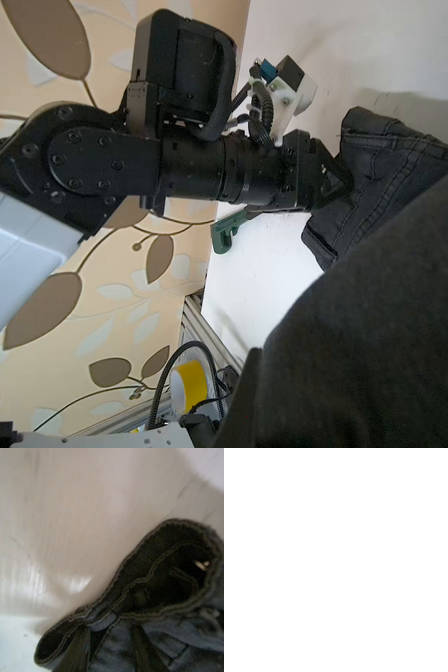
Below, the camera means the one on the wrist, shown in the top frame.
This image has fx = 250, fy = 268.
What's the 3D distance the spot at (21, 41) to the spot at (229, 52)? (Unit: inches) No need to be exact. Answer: Approximately 15 in.
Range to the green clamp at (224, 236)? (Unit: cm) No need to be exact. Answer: Approximately 48 cm.
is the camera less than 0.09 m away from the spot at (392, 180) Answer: No.
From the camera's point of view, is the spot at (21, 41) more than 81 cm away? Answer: No.
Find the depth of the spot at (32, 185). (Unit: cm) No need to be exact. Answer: Approximately 17 cm.
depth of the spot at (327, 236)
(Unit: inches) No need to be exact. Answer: Approximately 11 in.
